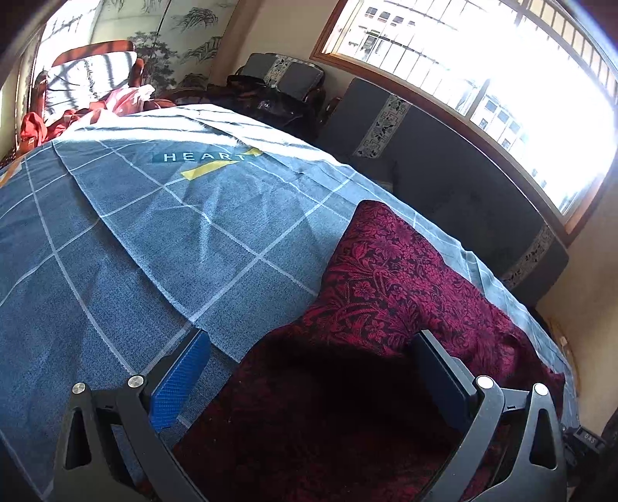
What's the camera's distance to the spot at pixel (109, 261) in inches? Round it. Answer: 5
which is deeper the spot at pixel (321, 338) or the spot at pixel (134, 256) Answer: spot at pixel (134, 256)
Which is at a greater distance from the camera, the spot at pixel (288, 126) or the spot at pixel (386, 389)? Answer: spot at pixel (288, 126)
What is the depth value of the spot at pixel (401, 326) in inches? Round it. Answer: 5
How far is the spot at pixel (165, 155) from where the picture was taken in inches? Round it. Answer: 9
